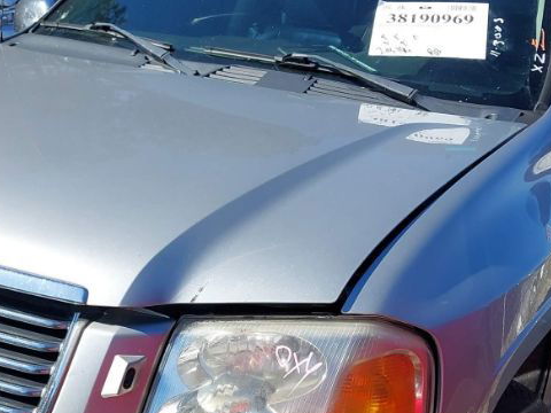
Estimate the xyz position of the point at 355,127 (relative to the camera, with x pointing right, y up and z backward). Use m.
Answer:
(0.19, 0.19, -2.52)

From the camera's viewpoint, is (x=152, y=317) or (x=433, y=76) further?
(x=433, y=76)

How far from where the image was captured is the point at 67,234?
182 cm

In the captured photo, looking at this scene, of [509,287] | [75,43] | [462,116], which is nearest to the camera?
[509,287]

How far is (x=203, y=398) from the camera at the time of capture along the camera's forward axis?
5.77ft

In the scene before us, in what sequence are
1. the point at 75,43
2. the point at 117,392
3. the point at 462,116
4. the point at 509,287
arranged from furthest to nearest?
1. the point at 75,43
2. the point at 462,116
3. the point at 509,287
4. the point at 117,392

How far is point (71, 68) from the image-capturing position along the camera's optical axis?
2927mm

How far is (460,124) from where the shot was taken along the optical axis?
2.63m

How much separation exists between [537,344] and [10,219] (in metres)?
1.21

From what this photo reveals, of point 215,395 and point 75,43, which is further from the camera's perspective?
point 75,43

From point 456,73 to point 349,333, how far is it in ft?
4.46

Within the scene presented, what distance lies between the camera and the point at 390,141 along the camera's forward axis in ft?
7.95

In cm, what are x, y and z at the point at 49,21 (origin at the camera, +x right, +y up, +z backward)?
(-78, 64, -355)

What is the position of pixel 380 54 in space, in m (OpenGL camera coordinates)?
(0.30, 0.43, -3.03)

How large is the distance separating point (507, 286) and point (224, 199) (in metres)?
0.59

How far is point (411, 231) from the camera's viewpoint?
1945 mm

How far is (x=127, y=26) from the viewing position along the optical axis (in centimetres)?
330

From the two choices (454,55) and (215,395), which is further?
(454,55)

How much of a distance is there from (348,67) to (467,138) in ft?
1.96

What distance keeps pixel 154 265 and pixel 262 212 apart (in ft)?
0.91

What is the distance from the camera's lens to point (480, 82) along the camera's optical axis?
291cm

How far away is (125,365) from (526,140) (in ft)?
4.05

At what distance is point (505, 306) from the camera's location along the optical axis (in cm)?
206
